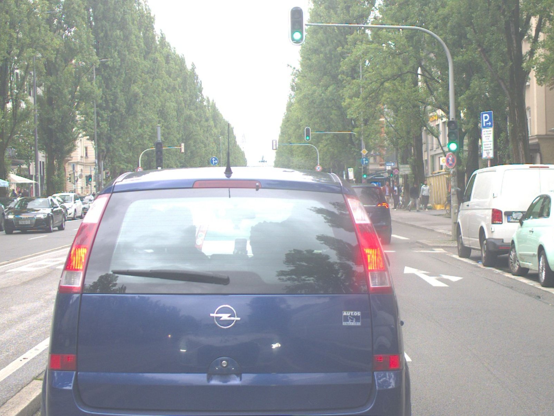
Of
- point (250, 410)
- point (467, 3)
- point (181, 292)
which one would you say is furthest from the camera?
point (467, 3)

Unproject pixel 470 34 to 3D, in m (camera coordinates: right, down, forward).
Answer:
(8.16, -7.25, 50.03)

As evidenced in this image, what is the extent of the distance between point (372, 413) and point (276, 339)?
0.51 metres

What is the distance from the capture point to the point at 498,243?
22.7 meters

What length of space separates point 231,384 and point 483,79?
45.8 meters

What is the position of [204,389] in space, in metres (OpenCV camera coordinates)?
(-0.30, 0.74, 4.89)

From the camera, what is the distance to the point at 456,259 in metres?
25.5

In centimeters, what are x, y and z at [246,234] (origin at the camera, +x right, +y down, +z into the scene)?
(-19, 16, 732)

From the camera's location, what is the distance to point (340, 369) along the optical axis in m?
4.97

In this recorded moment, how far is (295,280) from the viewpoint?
5392mm

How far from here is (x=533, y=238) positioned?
64.3 feet

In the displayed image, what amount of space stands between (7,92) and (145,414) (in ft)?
237

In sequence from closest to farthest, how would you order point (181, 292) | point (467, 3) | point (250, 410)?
point (250, 410) < point (181, 292) < point (467, 3)

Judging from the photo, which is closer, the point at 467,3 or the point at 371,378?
the point at 371,378

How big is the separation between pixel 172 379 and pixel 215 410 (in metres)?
0.22

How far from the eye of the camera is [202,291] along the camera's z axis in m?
5.03

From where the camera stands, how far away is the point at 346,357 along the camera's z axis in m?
4.94

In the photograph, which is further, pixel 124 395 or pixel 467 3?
pixel 467 3

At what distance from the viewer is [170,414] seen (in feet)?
16.0

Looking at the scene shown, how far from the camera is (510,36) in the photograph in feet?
147

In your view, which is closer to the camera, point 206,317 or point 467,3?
point 206,317

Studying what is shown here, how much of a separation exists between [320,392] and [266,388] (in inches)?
8.8

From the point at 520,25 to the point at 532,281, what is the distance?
26.5 metres
